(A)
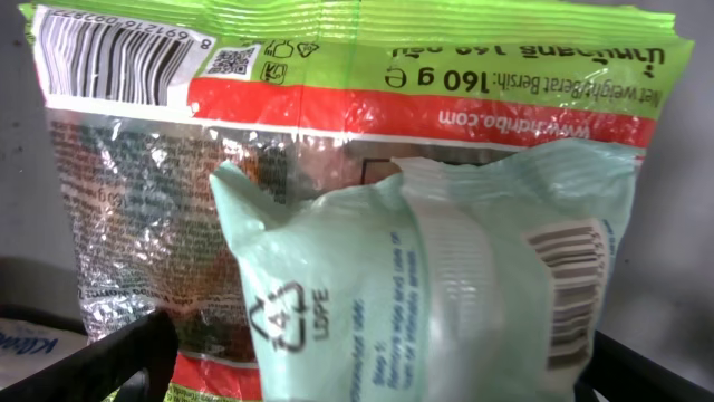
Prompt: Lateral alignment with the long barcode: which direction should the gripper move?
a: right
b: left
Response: a

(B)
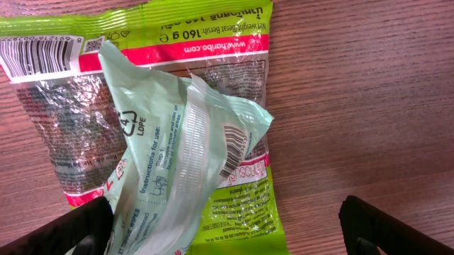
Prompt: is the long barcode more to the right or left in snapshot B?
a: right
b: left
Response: b

